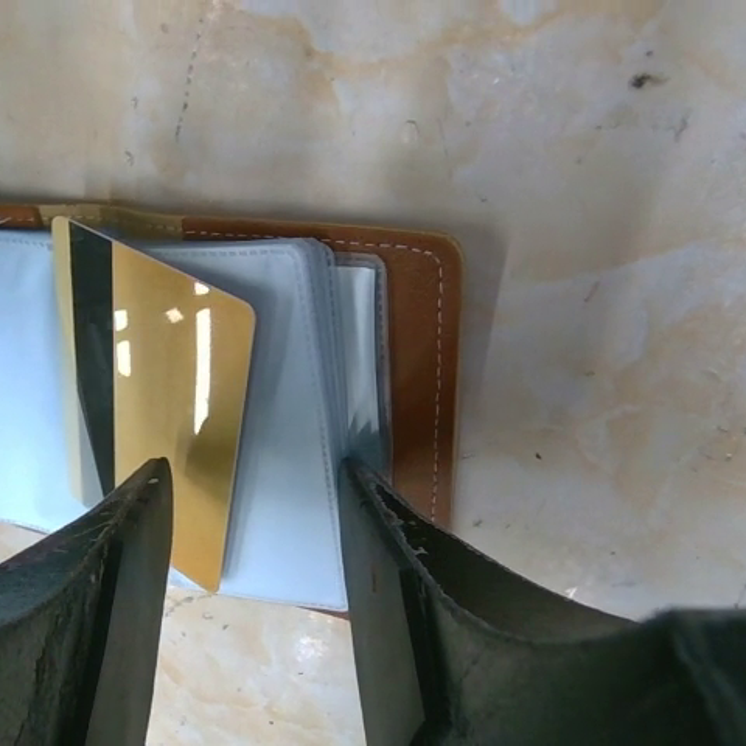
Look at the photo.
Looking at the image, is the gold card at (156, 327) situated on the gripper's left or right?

Left.

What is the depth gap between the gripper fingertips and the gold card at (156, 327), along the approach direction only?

Around 0.023 metres.

